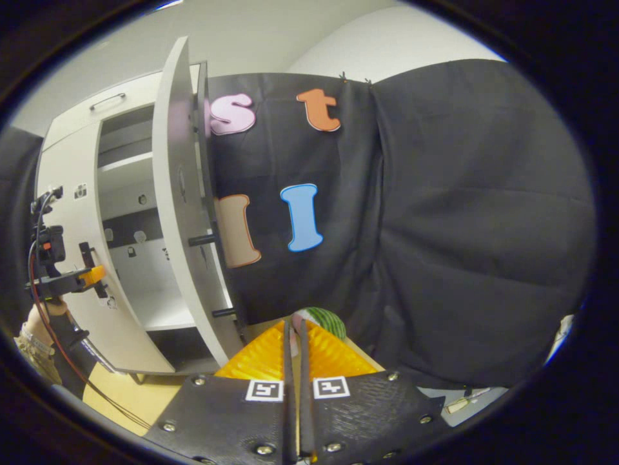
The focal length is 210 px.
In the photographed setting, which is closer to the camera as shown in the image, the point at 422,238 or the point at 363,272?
the point at 422,238

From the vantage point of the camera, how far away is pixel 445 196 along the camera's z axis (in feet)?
1.742

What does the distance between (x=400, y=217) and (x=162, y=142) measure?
73.0cm

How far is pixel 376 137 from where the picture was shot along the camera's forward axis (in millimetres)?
731

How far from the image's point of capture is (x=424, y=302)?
658 millimetres

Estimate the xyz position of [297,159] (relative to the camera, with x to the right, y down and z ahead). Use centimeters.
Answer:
(-3.8, -29.6, 70.2)

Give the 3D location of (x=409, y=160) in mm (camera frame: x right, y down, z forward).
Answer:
(356, -284, 625)

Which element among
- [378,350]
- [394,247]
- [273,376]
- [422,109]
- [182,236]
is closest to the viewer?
[273,376]

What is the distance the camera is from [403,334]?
0.796 metres

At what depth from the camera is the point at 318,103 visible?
689mm

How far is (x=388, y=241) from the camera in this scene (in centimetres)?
76.2

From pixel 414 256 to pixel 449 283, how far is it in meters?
0.170

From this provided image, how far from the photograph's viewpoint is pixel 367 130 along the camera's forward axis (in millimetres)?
719

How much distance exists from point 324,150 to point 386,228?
1.337 ft

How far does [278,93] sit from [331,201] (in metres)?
0.546

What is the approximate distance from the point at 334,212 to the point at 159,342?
861 mm

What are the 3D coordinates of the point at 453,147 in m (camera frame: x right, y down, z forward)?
(0.442, -0.289, 0.462)

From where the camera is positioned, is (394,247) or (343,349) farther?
(394,247)

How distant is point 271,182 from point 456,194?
61.3 cm

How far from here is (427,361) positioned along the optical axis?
0.678 m

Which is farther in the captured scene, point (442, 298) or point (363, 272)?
point (363, 272)

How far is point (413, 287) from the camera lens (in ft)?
2.270

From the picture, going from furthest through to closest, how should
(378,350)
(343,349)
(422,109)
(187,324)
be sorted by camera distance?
(378,350), (422,109), (187,324), (343,349)
